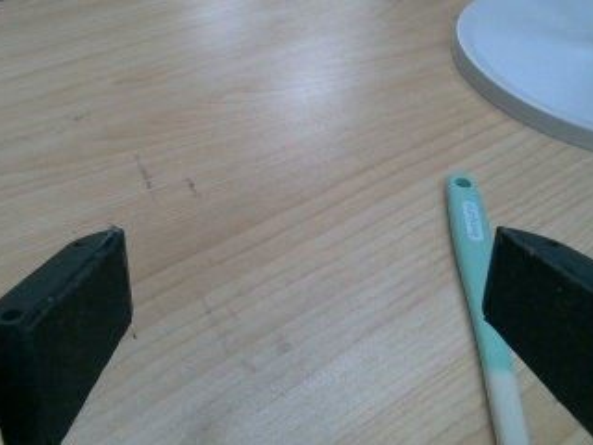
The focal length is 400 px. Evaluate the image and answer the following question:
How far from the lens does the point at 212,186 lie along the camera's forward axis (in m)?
0.219

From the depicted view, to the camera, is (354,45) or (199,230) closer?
(199,230)

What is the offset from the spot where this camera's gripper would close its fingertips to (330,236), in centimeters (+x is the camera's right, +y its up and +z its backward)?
(1.6, 0.1, -8.8)

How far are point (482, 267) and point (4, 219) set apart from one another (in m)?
0.238

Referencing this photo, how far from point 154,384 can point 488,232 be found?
0.540 feet

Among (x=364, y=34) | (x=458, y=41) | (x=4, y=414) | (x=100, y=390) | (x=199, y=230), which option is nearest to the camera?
(x=4, y=414)

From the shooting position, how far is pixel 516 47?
0.299 metres

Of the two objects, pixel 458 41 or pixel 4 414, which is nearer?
pixel 4 414

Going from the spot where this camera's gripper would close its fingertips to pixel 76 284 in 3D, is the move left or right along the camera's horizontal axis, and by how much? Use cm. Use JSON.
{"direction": "left", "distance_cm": 3.9}

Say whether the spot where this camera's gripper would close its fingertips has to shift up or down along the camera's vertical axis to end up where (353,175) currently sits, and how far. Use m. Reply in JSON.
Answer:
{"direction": "up", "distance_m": 0.034}

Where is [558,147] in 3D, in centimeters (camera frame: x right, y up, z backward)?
(15.4, 4.4, -24.9)

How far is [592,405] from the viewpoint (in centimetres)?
7.3

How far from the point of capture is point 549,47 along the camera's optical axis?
11.82 inches

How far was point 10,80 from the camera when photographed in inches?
10.78

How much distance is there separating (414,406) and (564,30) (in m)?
0.307

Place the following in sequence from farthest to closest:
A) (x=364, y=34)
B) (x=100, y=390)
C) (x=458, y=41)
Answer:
(x=364, y=34) → (x=458, y=41) → (x=100, y=390)

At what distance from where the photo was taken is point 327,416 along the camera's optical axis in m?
0.151

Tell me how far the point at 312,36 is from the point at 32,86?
21.2cm

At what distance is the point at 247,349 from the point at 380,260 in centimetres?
7.5

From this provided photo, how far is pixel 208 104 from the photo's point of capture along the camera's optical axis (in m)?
0.263

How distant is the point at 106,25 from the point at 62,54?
5.1cm

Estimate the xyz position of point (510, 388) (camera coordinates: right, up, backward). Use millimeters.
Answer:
(79, -62, -156)

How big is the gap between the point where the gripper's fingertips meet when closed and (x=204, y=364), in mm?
77

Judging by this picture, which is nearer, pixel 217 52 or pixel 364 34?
pixel 217 52

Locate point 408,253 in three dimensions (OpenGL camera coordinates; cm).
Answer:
(5.3, -1.5, -19.8)

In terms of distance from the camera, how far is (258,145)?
24.0 cm

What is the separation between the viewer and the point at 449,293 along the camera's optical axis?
0.608 ft
